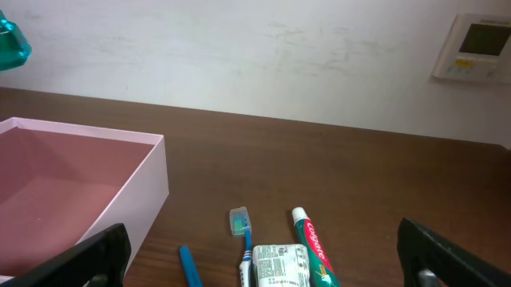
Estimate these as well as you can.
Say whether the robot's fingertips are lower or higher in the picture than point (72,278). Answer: higher
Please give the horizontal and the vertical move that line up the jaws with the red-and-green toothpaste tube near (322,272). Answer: right 6.7 centimetres; down 15.1 centimetres
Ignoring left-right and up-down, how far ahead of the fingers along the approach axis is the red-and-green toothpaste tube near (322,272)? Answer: 10.7 centimetres
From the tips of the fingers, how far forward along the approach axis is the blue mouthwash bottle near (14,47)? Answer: 17.8 centimetres
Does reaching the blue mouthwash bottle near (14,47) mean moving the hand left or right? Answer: left
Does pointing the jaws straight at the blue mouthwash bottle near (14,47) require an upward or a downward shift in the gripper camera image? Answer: up
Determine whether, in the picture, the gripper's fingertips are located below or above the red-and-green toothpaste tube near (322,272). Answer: above
